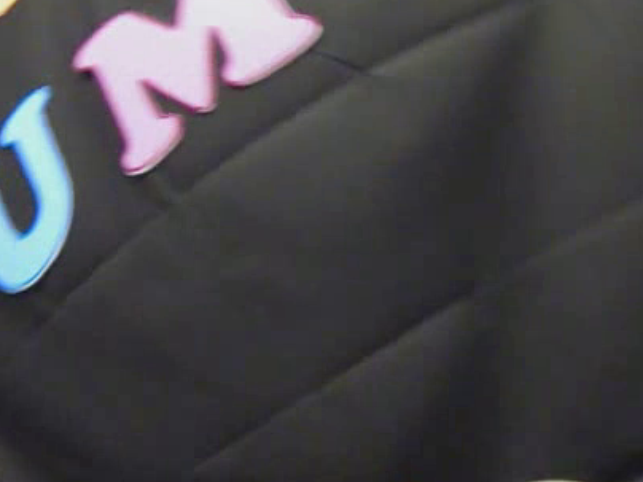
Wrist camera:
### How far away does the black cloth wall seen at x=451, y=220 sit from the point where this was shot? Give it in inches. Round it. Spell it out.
twenty-eight inches

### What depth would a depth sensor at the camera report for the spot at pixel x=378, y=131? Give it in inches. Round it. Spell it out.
twenty-nine inches

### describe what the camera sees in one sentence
A blurry, tilted view of a creased dark fabric-like surface with a blue letter U and a pink letter M at the upper left.

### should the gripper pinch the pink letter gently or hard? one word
Gently

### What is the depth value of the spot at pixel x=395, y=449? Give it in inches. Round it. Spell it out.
thirty-two inches

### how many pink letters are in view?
Just one

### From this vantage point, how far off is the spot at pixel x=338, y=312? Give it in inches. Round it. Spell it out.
thirty-one inches

